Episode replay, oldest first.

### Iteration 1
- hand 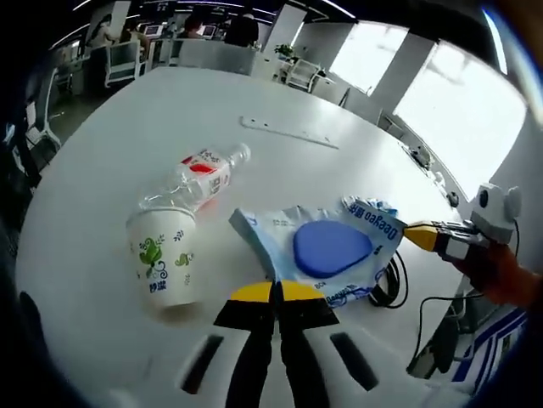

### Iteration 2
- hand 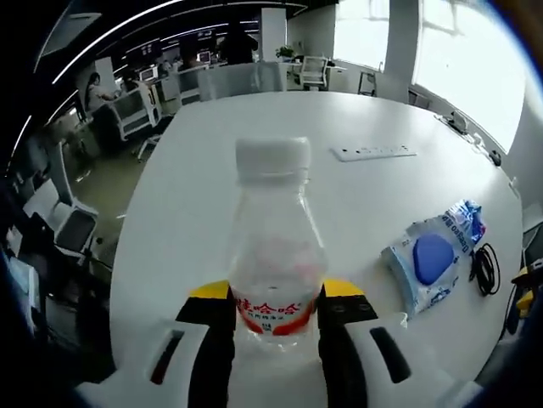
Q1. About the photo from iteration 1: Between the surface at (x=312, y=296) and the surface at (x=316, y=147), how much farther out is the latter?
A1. ~351 millimeters

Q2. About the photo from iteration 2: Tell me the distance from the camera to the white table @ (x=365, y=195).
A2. ~282 millimeters

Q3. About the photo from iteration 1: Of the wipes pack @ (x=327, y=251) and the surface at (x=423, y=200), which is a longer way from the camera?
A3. the surface at (x=423, y=200)

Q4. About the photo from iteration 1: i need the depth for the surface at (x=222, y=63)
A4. ~701 millimeters

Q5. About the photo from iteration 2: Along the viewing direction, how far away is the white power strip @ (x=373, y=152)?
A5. ~376 millimeters

